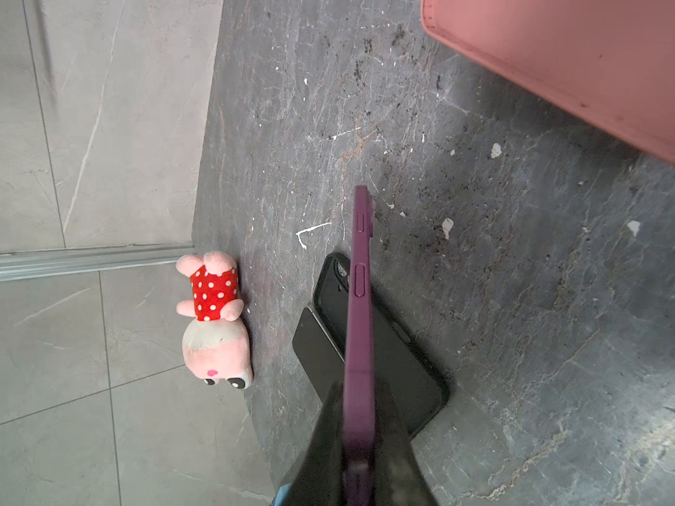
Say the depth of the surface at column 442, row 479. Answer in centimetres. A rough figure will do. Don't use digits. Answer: Twenty-one centimetres.
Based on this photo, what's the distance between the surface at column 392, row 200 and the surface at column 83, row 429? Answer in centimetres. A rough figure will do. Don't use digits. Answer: Sixty-one centimetres.
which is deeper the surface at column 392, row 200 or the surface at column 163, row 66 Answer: The surface at column 163, row 66.
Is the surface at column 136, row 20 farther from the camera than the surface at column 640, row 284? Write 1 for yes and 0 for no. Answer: 1
